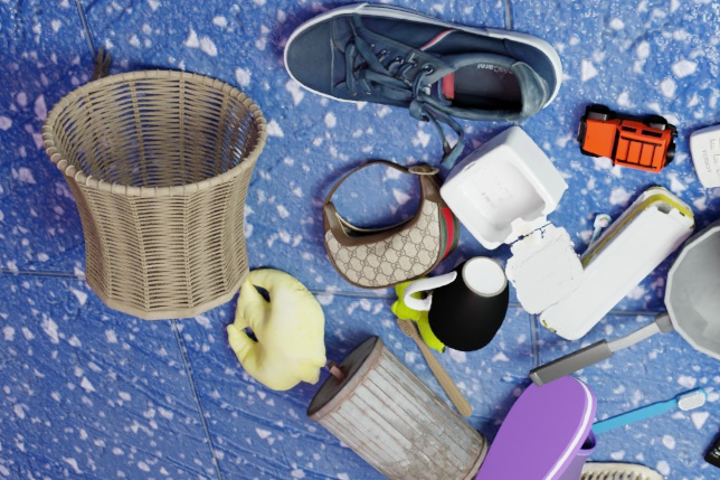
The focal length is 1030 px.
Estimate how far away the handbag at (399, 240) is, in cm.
116.3
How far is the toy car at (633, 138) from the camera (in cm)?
103.2
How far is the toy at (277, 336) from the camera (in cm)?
129.7
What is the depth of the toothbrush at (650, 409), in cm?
123.1
